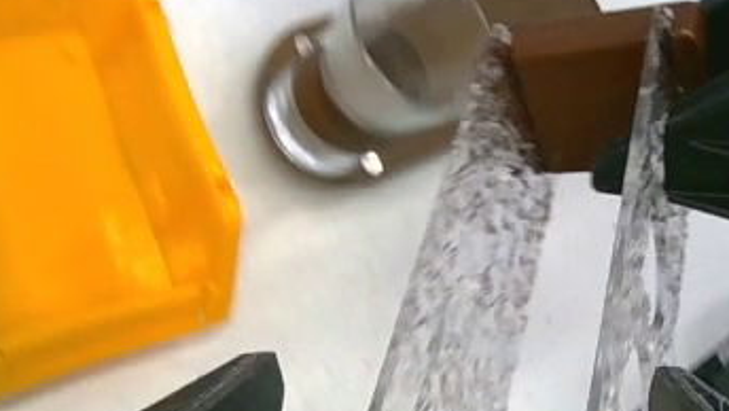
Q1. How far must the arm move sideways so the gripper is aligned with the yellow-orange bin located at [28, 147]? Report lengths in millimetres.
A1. Something like 218 millimetres left.

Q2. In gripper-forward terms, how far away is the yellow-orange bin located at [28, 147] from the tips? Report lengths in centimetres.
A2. Around 21.5 centimetres forward.

